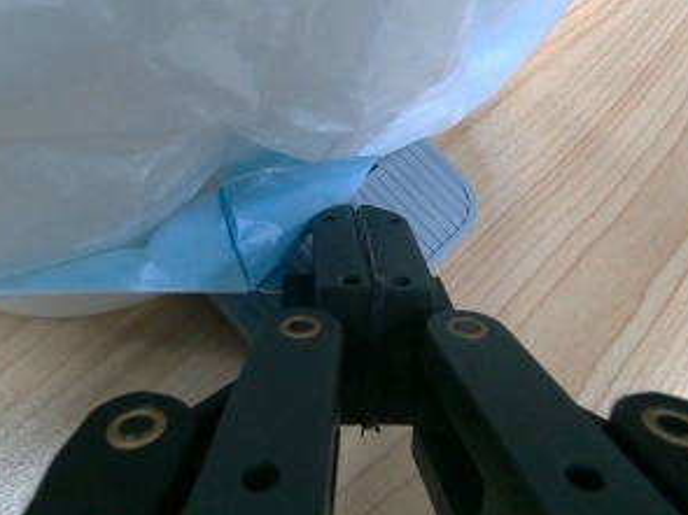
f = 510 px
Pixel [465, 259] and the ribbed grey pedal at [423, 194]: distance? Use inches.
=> Looks like 0.8 inches.
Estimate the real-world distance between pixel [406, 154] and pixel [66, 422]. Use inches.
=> Close to 4.2 inches.
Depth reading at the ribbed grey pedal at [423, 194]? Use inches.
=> 5.4 inches or so.
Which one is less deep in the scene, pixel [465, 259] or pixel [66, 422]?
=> Pixel [66, 422].
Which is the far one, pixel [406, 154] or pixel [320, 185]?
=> That would be pixel [406, 154].
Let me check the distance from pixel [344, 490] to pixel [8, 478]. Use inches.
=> Looks like 2.7 inches.
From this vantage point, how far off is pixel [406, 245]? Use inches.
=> The depth is 3.7 inches.
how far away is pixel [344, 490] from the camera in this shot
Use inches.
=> The depth is 4.2 inches.
